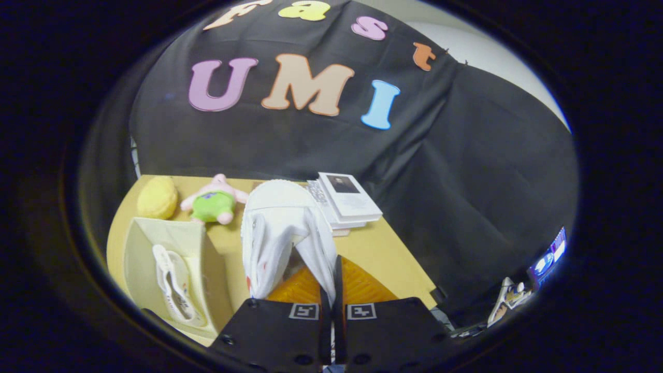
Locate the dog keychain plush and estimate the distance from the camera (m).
Not in the image.
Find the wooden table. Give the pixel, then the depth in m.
<383, 259>, 0.523 metres
